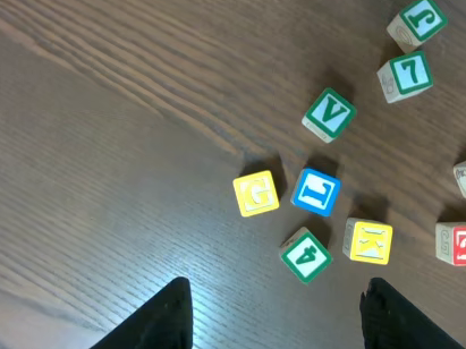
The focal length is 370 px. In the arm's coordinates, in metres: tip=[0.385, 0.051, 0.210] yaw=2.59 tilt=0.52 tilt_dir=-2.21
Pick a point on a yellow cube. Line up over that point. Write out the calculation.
Yellow cube: at (255, 192)
Where the gripper would land: (260, 224)
Gap right in the image ≈ -0.004 m
Gap up in the image ≈ 0.028 m
Image right, in the arm's axes = (cos(yaw), sin(yaw)) = (cos(2.59), sin(2.59)) = (-0.852, 0.524)
Image up, in the arm's axes = (-sin(yaw), cos(yaw)) = (-0.524, -0.852)
Move = gap right × image right + gap up × image up = -0.004 × (-0.852, 0.524) + 0.028 × (-0.524, -0.852) = (-0.011, -0.026) m
Goal = tip + move = (0.385, 0.051) + (-0.011, -0.026) = (0.374, 0.025) m
Length of the move = √((-0.011)² + (-0.026)²) = 0.028 m
Lined up already (within 0.02 m)? 0.028 ≥ 0.02, so no
